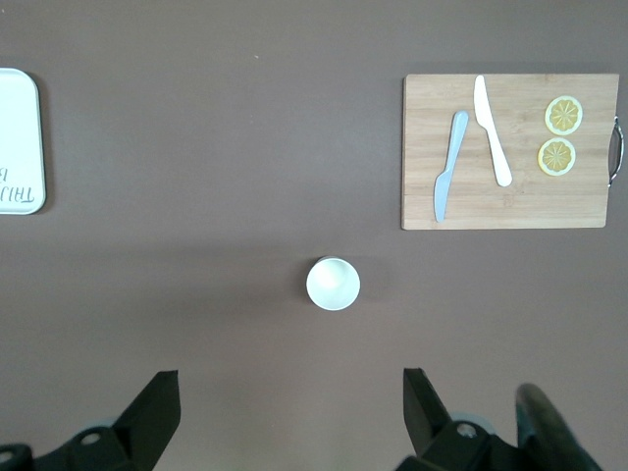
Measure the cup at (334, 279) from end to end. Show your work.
True size ≈ 7.7 cm
Opposite edges: (321, 307), (345, 260)
Size in the image = √((345 − 321)² + (307 − 260)²) = 53 px
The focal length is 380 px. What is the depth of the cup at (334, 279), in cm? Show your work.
Distance from the camera = focal length × true size / size in the image = 380 × 7.7 / 53 = 55.2 cm
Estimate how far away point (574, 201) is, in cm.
60.8
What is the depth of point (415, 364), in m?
0.647
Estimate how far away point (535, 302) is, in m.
0.638
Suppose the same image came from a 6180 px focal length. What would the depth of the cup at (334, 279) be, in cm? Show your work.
Distance from the camera = focal length × true size / size in the image = 6180 × 7.7 / 53 = 897.8 cm
